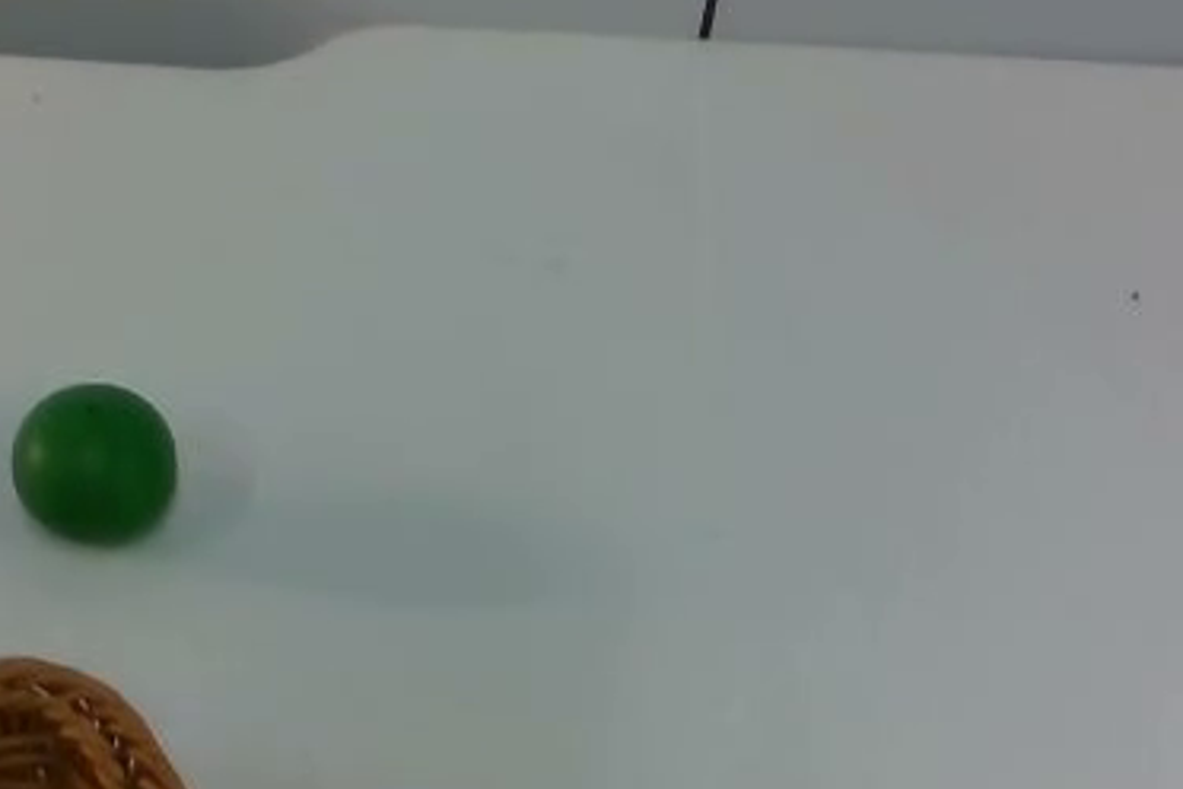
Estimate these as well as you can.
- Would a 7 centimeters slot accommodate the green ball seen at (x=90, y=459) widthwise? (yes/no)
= Yes.
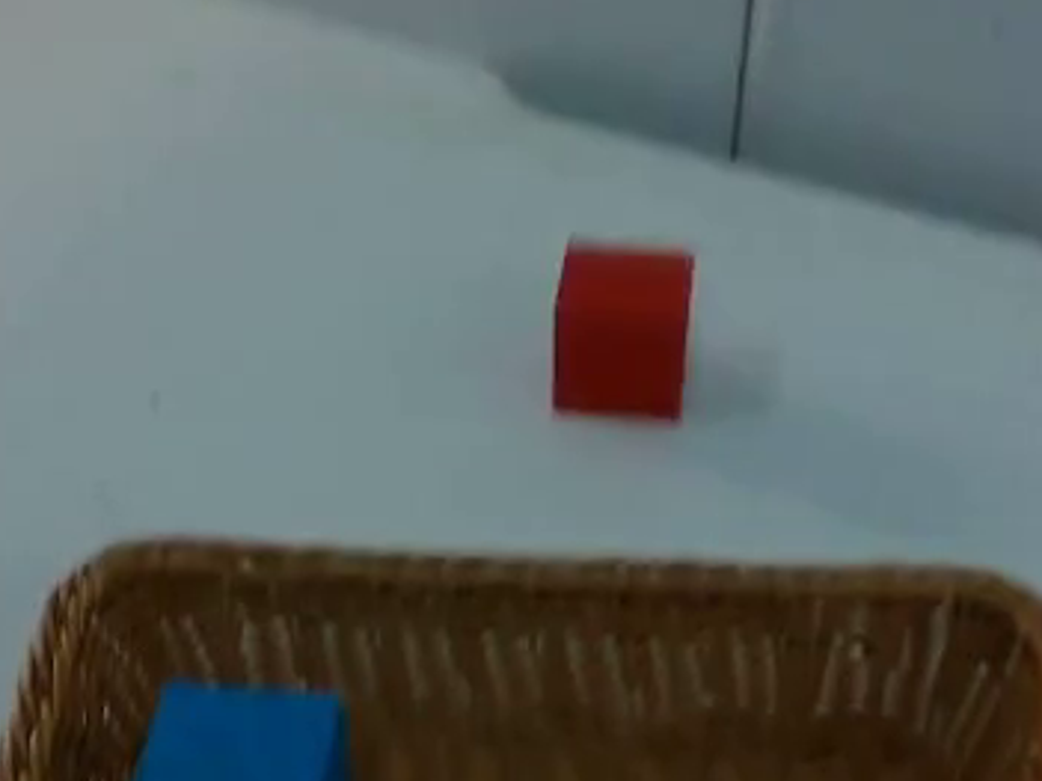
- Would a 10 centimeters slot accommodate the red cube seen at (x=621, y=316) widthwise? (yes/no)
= Yes.
